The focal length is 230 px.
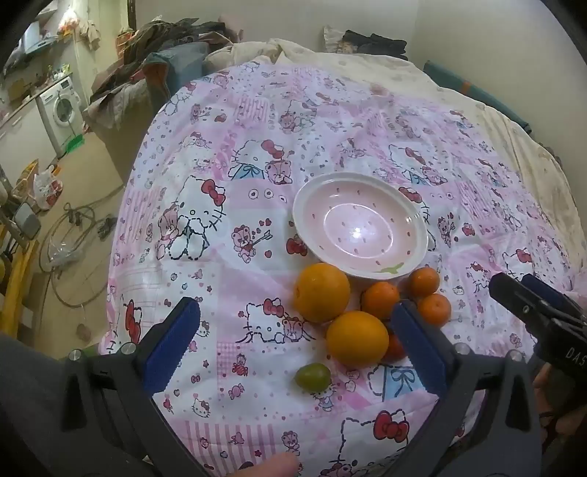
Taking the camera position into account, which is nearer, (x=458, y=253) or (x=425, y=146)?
(x=458, y=253)

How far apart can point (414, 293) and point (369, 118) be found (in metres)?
0.466

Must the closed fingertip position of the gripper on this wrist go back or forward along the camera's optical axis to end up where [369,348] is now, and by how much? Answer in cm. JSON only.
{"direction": "forward", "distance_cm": 4.9}

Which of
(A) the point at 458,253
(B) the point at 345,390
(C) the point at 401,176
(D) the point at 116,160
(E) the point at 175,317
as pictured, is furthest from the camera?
(D) the point at 116,160

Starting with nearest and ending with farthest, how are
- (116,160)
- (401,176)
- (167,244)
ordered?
1. (167,244)
2. (401,176)
3. (116,160)

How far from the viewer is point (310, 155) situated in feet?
1.300

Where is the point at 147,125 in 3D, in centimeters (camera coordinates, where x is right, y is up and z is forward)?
(-49.9, 37.5, 57.9)

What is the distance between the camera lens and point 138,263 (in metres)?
0.241

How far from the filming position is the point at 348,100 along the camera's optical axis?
540mm

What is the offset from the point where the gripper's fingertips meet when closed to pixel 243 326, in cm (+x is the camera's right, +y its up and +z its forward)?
(-5.2, -5.6, 7.9)

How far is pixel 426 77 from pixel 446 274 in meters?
1.260

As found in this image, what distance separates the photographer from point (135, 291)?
0.216m

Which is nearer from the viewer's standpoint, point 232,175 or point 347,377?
point 347,377

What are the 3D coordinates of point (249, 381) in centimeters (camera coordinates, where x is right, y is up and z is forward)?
(-4.3, -13.7, 17.8)

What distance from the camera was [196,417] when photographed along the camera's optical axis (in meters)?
0.141

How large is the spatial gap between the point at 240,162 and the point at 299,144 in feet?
0.411

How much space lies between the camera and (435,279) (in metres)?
0.239

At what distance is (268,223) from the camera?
11.65 inches

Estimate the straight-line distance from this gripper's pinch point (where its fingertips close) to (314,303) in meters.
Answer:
0.086

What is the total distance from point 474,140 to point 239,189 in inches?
33.22

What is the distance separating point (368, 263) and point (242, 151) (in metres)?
0.287

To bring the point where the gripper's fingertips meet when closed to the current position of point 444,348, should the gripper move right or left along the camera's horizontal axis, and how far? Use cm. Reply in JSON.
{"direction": "right", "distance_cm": 5.4}

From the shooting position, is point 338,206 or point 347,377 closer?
point 347,377

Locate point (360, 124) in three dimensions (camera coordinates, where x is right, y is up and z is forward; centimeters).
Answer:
(15.7, 26.7, 48.1)

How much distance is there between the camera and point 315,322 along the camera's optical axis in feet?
0.753

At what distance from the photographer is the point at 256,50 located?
2.352 ft

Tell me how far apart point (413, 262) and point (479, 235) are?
0.682 ft
